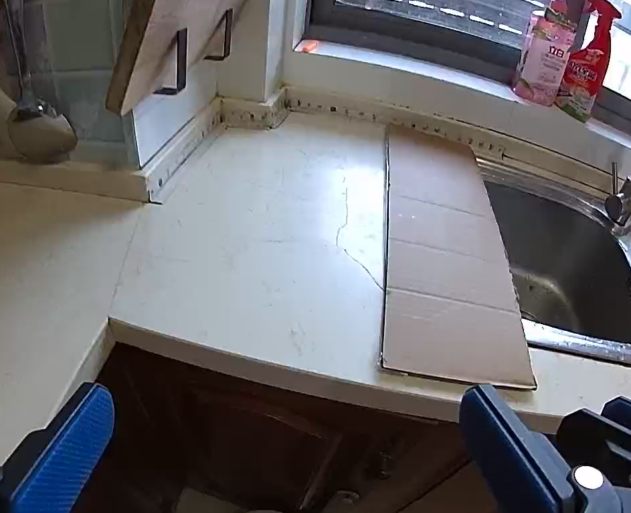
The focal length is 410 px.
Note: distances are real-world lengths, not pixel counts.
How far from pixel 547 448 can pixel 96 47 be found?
0.499 meters

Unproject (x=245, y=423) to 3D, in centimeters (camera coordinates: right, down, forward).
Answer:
(-8.5, 20.8, 47.9)

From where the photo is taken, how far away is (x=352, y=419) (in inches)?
15.94

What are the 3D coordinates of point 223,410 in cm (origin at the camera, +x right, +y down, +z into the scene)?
(-10.8, 18.5, 46.4)

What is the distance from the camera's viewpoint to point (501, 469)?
8.2 centimetres

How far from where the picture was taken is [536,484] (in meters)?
0.067

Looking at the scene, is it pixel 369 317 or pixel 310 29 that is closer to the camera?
pixel 369 317

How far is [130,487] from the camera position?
0.522 meters

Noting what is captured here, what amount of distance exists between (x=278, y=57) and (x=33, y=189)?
0.464 meters

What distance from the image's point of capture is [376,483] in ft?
1.743

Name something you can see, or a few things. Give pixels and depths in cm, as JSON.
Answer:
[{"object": "cream counter", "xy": [257, 232], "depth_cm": 47.7}]

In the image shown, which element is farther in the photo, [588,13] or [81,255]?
[588,13]

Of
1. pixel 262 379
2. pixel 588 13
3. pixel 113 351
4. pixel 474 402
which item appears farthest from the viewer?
pixel 588 13

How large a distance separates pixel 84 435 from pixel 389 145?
2.120 feet

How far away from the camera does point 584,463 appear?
0.108 meters

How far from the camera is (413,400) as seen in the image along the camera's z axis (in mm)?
352

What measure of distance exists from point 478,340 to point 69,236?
47.6 centimetres

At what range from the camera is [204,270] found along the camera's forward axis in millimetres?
424
